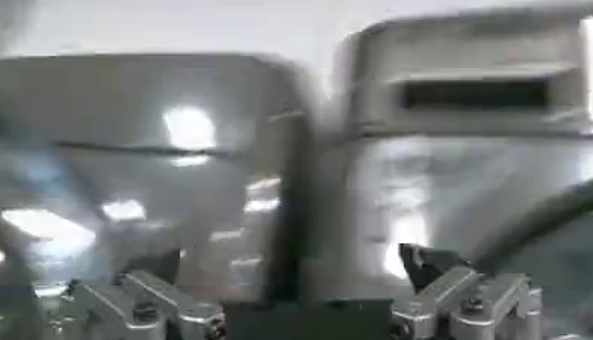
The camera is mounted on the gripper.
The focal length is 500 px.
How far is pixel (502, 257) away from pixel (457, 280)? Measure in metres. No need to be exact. 0.28
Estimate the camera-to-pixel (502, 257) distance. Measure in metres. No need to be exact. 0.41
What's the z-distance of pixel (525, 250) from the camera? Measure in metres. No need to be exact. 0.40
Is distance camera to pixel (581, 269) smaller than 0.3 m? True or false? False.
